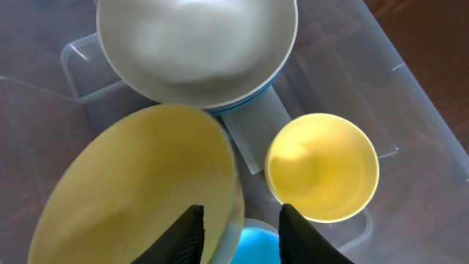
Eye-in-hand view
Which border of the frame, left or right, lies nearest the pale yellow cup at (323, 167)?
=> Right.
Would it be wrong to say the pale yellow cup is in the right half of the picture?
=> No.
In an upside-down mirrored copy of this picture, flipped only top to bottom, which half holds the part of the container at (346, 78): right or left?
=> Right.
